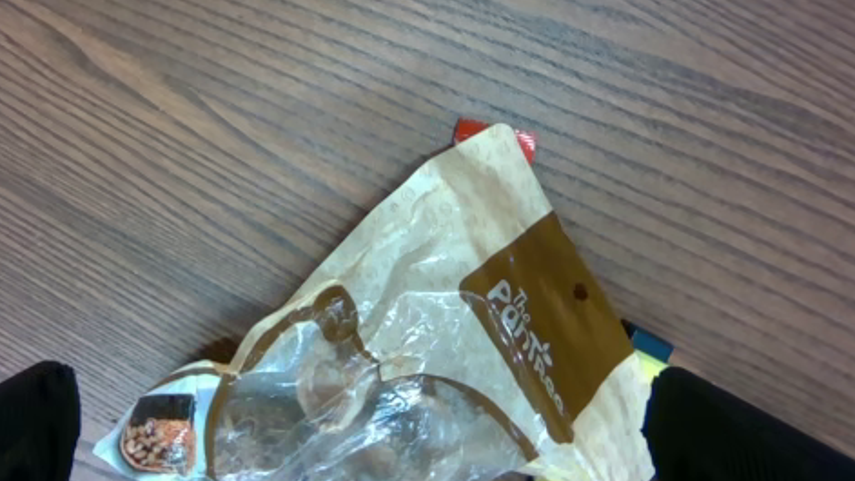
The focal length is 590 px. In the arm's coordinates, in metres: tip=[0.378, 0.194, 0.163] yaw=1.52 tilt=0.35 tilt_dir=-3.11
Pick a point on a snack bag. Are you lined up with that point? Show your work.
Snack bag: pixel (438, 373)
Spot straight below the gripper: (378, 239)
Offset right in the image ≈ 0.024 m
Offset up in the image ≈ -0.051 m
Image right, in the arm's axes = (cos(yaw), sin(yaw)) = (cos(1.52), sin(1.52)) = (0.051, 0.999)
Image up, in the arm's axes = (-sin(yaw), cos(yaw)) = (-0.999, 0.051)
Move = offset right × image right + offset up × image up = 0.024 × (0.051, 0.999) + (-0.051) × (-0.999, 0.051) = (0.052, 0.021) m
New position = tip + move = (0.378, 0.194) + (0.052, 0.021) = (0.430, 0.215) m
Length of the move = √(0.052² + 0.021²) = 0.056 m
Lined up (within 0.02 m)? 0.056 ≥ 0.02, so no
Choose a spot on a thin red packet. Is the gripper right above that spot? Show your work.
Thin red packet: pixel (471, 127)
Spot straight below the gripper: (378, 239)
Offset right in the image ≈ 0.040 m
Offset up in the image ≈ 0.044 m
Image right, in the arm's axes = (cos(yaw), sin(yaw)) = (cos(1.52), sin(1.52)) = (0.051, 0.999)
Image up, in the arm's axes = (-sin(yaw), cos(yaw)) = (-0.999, 0.051)
Move = offset right × image right + offset up × image up = 0.040 × (0.051, 0.999) + 0.044 × (-0.999, 0.051) = (-0.042, 0.042) m
New position = tip + move = (0.378, 0.194) + (-0.042, 0.042) = (0.336, 0.236) m
Length of the move = √((-0.042)² + 0.042²) = 0.059 m
Lined up (within 0.02 m)? 0.059 ≥ 0.02, so no
